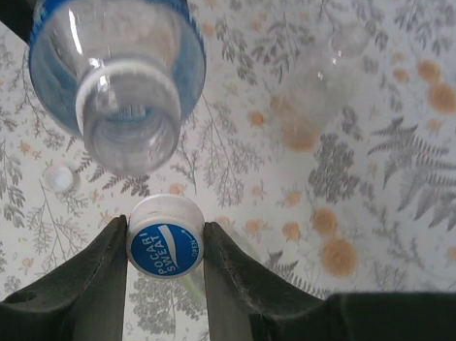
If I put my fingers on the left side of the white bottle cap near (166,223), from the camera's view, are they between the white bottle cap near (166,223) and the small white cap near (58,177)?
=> yes
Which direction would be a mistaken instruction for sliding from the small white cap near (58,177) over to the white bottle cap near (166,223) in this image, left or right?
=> left
